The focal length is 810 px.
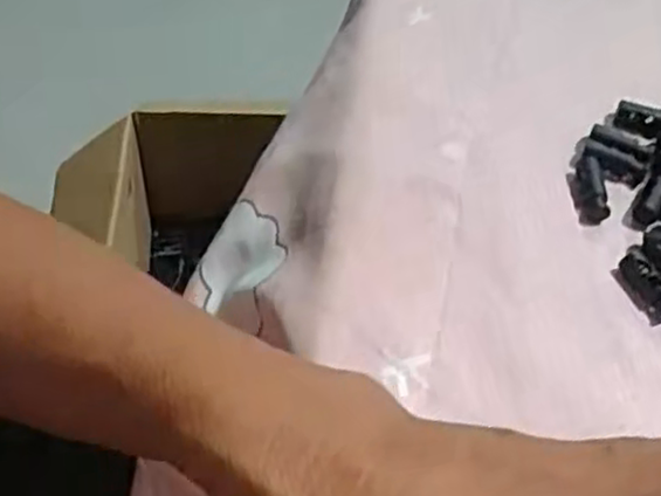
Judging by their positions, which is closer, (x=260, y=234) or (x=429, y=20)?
(x=260, y=234)

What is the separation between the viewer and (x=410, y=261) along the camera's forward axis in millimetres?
275

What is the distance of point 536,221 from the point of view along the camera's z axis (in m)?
0.290

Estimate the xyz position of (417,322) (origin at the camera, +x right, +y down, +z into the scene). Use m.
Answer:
(0.028, 0.024, 0.262)

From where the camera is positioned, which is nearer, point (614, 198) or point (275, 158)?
point (614, 198)

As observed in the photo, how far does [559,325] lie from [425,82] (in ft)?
0.375

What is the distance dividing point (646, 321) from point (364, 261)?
96mm

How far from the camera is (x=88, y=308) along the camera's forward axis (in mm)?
238

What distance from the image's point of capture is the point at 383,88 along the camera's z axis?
1.063ft

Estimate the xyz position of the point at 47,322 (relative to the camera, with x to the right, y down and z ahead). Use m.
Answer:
(-0.082, 0.021, 0.237)

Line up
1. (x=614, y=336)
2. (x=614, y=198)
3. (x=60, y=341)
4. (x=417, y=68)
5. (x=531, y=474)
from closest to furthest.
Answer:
(x=531, y=474), (x=60, y=341), (x=614, y=336), (x=614, y=198), (x=417, y=68)

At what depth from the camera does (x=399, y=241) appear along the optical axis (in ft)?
0.916

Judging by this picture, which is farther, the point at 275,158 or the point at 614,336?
the point at 275,158

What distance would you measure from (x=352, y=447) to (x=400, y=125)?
0.157 meters

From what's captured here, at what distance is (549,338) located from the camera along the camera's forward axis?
0.264 metres

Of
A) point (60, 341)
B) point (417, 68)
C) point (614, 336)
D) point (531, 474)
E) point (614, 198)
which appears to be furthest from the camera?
point (417, 68)

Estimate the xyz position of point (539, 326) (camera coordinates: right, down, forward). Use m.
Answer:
(0.069, 0.026, 0.266)

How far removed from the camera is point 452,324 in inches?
10.39

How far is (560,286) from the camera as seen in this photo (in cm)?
27.6

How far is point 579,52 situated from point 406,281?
0.130 m

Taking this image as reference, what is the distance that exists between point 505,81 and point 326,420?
18.5 centimetres

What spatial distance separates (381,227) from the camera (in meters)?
0.281

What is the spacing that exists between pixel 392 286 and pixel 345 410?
0.083m
